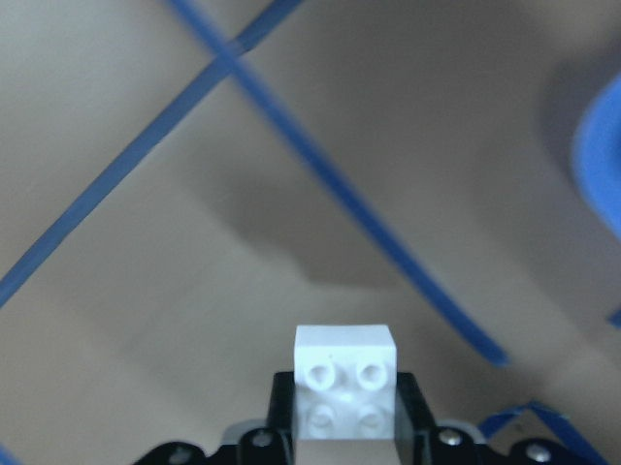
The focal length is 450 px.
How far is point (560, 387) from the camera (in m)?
0.244
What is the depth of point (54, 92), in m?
0.231
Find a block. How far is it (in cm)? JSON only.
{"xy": [345, 363], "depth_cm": 14.6}
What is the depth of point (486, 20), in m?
0.217
